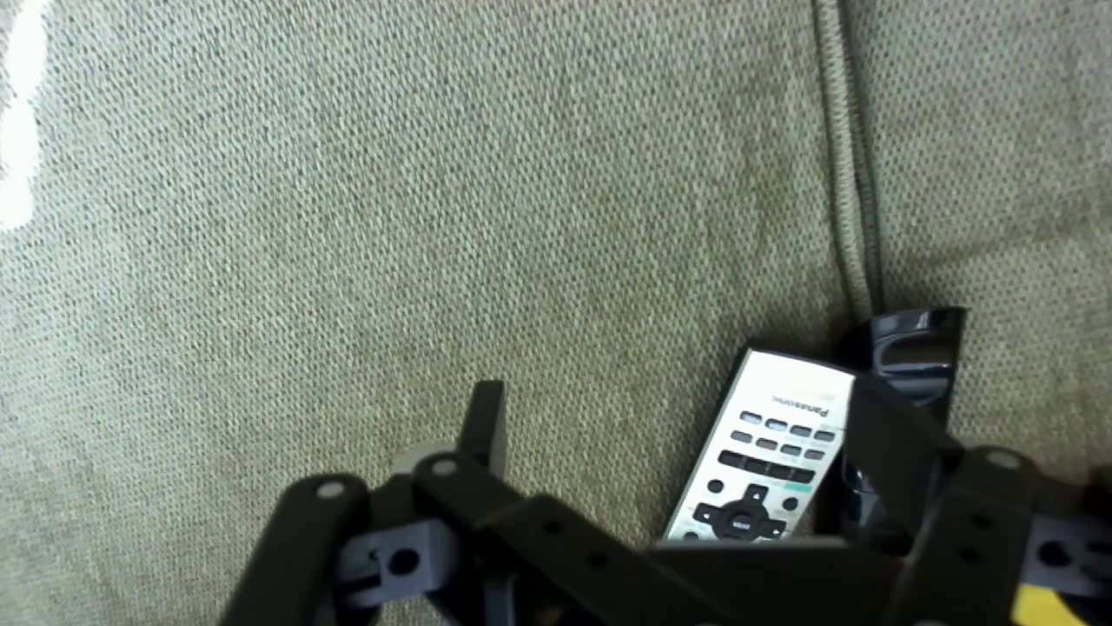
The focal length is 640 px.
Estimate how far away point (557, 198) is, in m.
0.238
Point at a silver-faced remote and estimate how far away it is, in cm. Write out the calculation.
Location: (774, 442)
Opposite edges: (710, 434), (818, 483)
Size in the image = √((818 - 710)² + (483 - 434)²) = 119 px
True size ≈ 4.9 cm
Depth = focal length × true size / size in the image = 640 × 4.9 / 119 = 26.4 cm
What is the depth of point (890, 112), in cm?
23.0
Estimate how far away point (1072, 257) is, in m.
0.235
